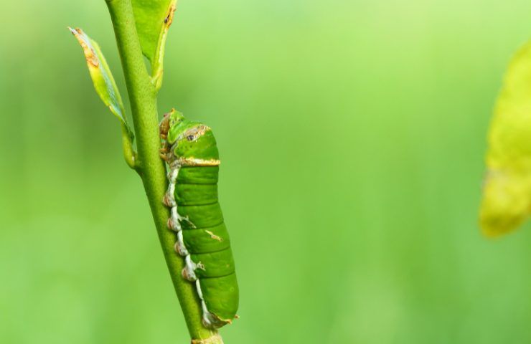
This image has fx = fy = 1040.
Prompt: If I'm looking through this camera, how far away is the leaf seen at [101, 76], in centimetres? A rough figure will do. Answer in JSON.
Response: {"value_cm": 20}

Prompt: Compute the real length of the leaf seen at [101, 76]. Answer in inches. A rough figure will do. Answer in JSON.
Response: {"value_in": 1}

